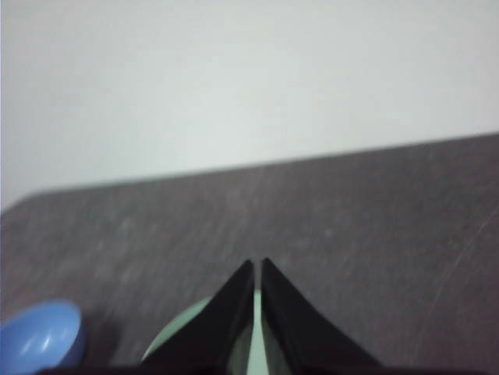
Prompt: On the wrist camera, does the arm need to shift up or down to be pointed dead at the green plate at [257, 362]? Format: JSON
Response: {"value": "down"}

Prompt: What is the forward (approach-axis) distance from the jaw tips to the green plate in cm? No need to be exact. Format: JSON
Response: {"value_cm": 18}

